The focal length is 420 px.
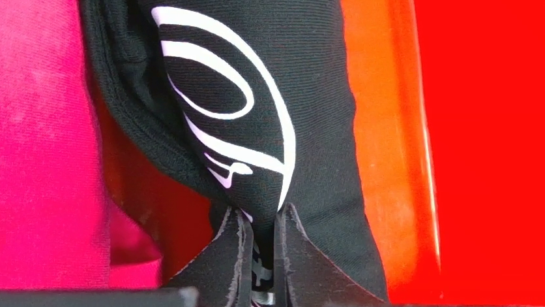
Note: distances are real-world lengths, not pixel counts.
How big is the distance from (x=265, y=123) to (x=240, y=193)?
2.2cm

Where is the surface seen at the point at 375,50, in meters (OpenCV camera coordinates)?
(0.061, -0.061, 0.252)

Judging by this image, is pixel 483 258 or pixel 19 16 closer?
pixel 19 16

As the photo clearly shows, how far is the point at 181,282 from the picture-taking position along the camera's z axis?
0.081 meters

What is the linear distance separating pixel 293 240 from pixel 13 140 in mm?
84

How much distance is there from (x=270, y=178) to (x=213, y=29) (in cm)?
4.7

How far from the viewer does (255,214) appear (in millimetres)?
130

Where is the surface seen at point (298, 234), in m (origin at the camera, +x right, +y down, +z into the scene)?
(0.007, 0.021, 0.111)

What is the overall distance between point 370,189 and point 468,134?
6.4cm

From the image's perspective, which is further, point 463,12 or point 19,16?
point 463,12

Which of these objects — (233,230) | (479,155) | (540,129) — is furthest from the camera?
(479,155)

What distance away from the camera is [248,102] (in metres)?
0.127

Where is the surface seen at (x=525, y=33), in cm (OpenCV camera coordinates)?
(12.4, -5.8, 20.7)

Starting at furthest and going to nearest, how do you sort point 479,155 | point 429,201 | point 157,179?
point 429,201 > point 479,155 > point 157,179

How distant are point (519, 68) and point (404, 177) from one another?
0.089 metres

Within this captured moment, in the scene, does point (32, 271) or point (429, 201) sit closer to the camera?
point (32, 271)

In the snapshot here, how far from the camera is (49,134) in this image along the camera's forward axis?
0.408 ft

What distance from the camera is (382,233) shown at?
0.258 metres

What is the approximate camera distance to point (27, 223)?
123 mm

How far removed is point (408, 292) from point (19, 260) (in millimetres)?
227

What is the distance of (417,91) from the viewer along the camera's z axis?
0.264 metres

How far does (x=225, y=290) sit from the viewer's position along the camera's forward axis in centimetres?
7.6

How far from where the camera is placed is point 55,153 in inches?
4.95
